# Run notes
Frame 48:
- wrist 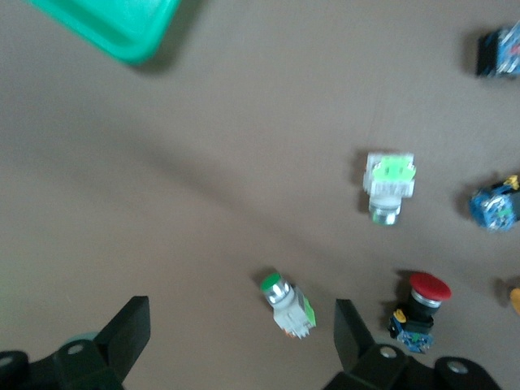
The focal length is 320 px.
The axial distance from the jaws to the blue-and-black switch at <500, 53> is 8.9cm.
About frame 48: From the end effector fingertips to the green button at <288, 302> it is 15.5cm.
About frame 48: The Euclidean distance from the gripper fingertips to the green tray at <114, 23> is 26.4cm.
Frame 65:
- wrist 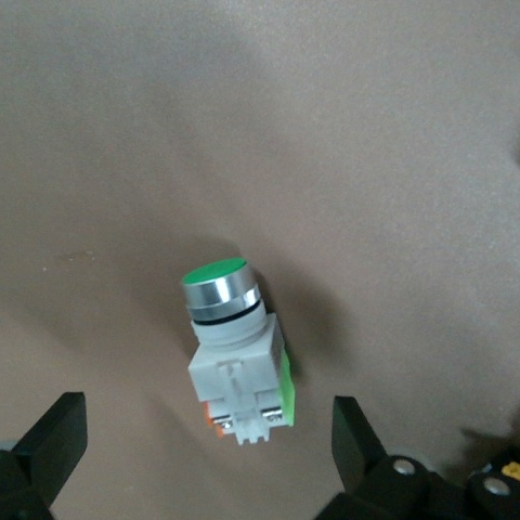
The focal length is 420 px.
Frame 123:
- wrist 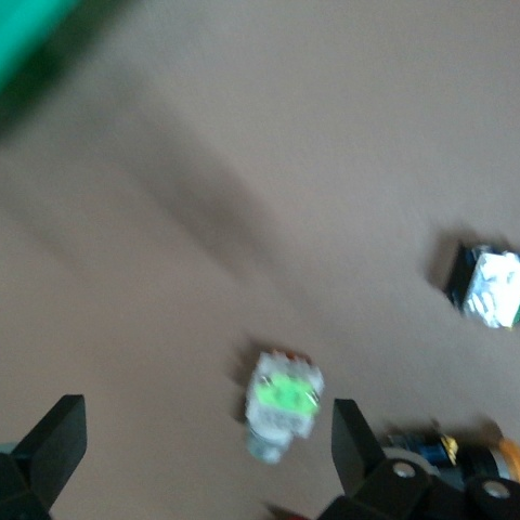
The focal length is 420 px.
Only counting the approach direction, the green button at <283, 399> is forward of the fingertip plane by 7.3cm.
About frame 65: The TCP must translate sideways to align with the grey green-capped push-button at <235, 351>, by 1.0cm right.
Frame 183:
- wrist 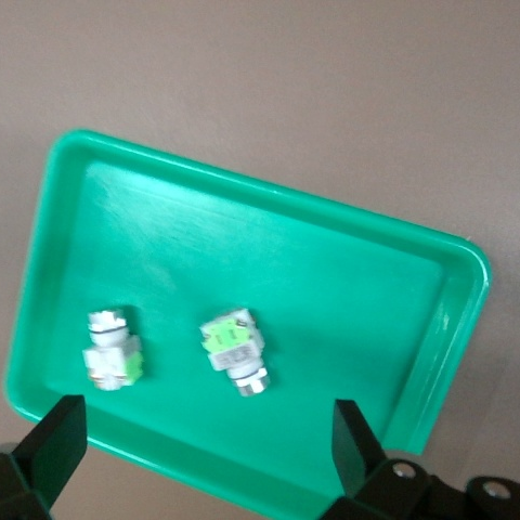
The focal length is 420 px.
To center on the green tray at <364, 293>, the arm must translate right.
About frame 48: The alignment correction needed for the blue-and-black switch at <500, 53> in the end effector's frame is 19.2cm right and 16.5cm up.
